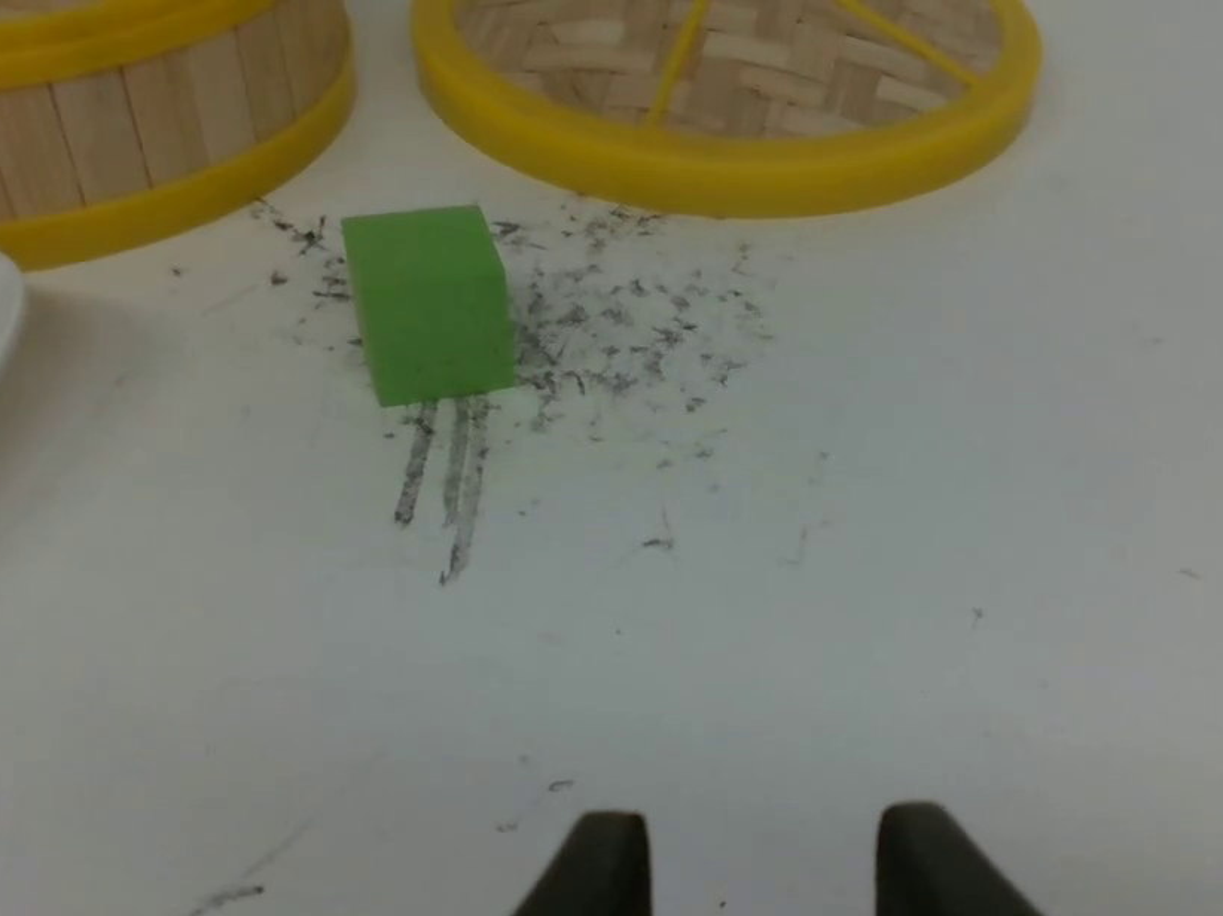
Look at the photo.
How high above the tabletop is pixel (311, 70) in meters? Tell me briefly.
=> Relative to the tabletop, the height of pixel (311, 70) is 0.027 meters.
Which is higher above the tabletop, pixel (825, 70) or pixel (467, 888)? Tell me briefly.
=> The one that's higher is pixel (825, 70).
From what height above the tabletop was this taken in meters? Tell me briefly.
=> The lens's height over the tabletop is 0.212 meters.
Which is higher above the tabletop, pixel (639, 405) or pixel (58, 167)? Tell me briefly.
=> Of pixel (639, 405) and pixel (58, 167), pixel (58, 167) is higher.
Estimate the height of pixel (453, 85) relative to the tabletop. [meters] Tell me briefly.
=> Measured up from the tabletop, pixel (453, 85) is at 0.016 meters.
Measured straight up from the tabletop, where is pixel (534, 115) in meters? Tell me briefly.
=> Relative to the tabletop, the height of pixel (534, 115) is 0.018 meters.
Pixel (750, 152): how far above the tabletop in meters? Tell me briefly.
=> Pixel (750, 152) is 0.018 meters above the tabletop.
